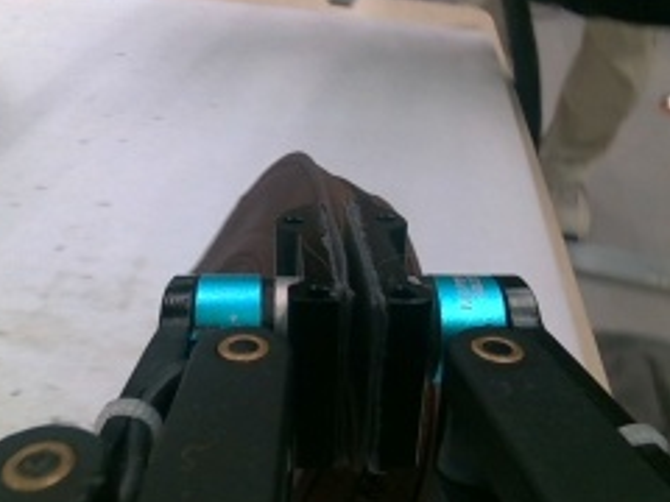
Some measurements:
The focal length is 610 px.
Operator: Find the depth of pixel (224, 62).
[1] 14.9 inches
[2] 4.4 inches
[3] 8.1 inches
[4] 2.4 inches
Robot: [1]
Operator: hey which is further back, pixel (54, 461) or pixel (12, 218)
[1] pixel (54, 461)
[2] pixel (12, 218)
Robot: [2]
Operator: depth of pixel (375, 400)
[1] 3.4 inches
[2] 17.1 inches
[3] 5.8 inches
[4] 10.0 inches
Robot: [1]
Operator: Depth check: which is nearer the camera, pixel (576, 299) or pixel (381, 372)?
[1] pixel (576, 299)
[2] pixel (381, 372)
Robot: [2]
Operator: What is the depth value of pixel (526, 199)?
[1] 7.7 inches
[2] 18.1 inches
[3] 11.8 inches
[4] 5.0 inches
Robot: [3]
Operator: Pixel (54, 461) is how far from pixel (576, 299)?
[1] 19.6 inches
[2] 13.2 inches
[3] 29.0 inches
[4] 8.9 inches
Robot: [4]
